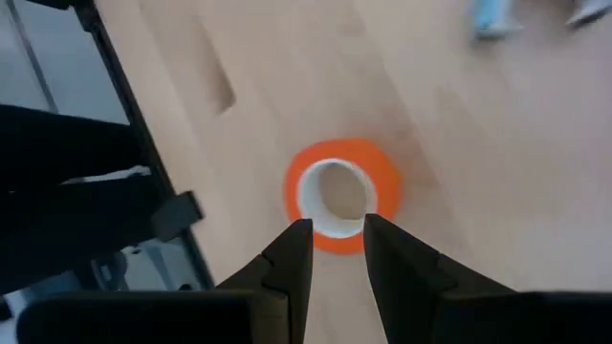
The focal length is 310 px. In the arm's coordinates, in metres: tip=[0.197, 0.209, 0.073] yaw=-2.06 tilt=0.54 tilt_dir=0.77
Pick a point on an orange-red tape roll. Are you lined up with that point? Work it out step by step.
Orange-red tape roll: at (354, 153)
Where the gripper would land: (377, 194)
Offset right in the image ≈ -0.013 m
Offset up in the image ≈ 0.019 m
Image right, in the arm's axes = (cos(yaw), sin(yaw)) = (cos(-2.06), sin(-2.06)) = (-0.470, -0.883)
Image up, in the arm's axes = (-sin(yaw), cos(yaw)) = (0.883, -0.470)
Move = offset right × image right + offset up × image up = -0.013 × (-0.470, -0.883) + 0.019 × (0.883, -0.470) = (0.023, 0.003) m
Goal = tip + move = (0.197, 0.209) + (0.023, 0.003) = (0.220, 0.212) m
Length of the move = √(0.023² + 0.003²) = 0.023 m
Lined up (within 0.02 m)? 0.023 ≥ 0.02, so no
